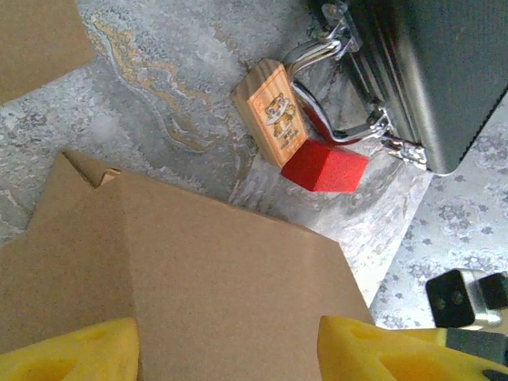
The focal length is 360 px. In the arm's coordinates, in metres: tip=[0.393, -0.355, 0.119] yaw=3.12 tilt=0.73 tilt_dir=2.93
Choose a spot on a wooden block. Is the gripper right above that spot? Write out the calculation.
Wooden block: pixel (276, 111)
Spot straight below the gripper: (77, 190)
Gap right in the image: about 0.109 m
Gap up in the image: about 0.015 m
Image right, in the arm's axes = (cos(yaw), sin(yaw)) = (cos(3.12), sin(3.12)) = (-1.000, 0.022)
Image up, in the arm's axes = (-sin(yaw), cos(yaw)) = (-0.022, -1.000)
Move = gap right * image right + gap up * image up = 0.109 * (-1.000, 0.022) + 0.015 * (-0.022, -1.000) = (-0.109, -0.013) m
Goal = tip + move = (0.393, -0.355) + (-0.109, -0.013) = (0.284, -0.368) m
Distance to move = sqrt((-0.109)^2 + (-0.013)^2) = 0.110 m
Lined up (within 0.02 m)? 0.110 >= 0.02, so no
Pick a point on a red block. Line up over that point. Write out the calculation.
Red block: pixel (323, 165)
Spot straight below the gripper: (77, 190)
Gap right in the image: about 0.143 m
Gap up in the image: about -0.025 m (as if seen from straight overhead; perspective puts the point's pixel above the landing spot)
Image right, in the arm's axes = (cos(yaw), sin(yaw)) = (cos(3.12), sin(3.12)) = (-1.000, 0.022)
Image up, in the arm's axes = (-sin(yaw), cos(yaw)) = (-0.022, -1.000)
Move = gap right * image right + gap up * image up = 0.143 * (-1.000, 0.022) + (-0.025) * (-0.022, -1.000) = (-0.142, 0.028) m
Goal = tip + move = (0.393, -0.355) + (-0.142, 0.028) = (0.251, -0.327) m
Distance to move = sqrt((-0.142)^2 + 0.028^2) = 0.145 m
Lined up before the move (within 0.02 m)? 0.145 >= 0.02, so no
